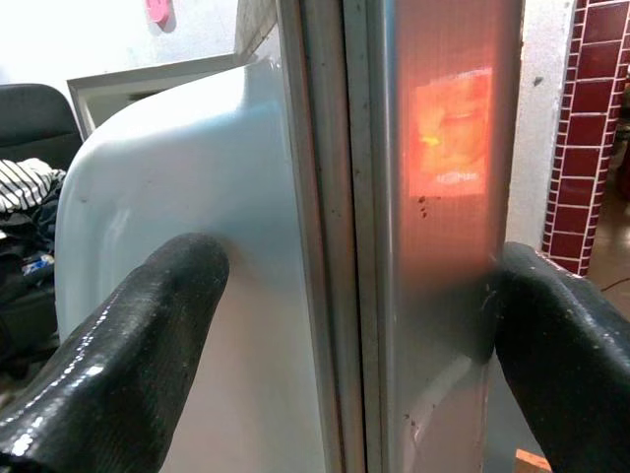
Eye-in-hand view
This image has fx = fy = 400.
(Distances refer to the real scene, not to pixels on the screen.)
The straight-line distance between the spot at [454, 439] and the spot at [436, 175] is 0.064 metres.
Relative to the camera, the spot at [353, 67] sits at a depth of 0.064 metres.
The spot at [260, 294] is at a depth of 0.099 metres.
